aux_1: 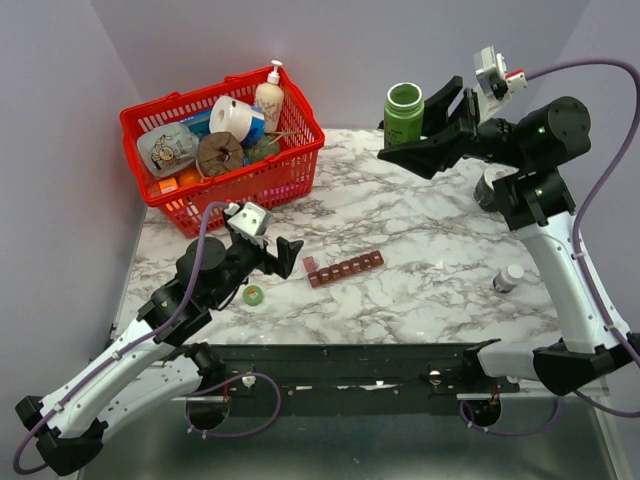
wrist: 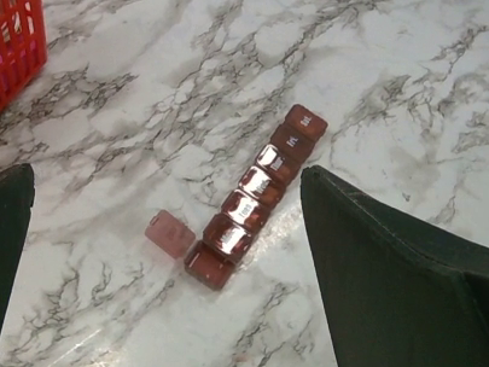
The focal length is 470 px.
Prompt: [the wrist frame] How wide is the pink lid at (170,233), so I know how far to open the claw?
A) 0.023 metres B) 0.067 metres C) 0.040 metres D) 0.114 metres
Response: C) 0.040 metres

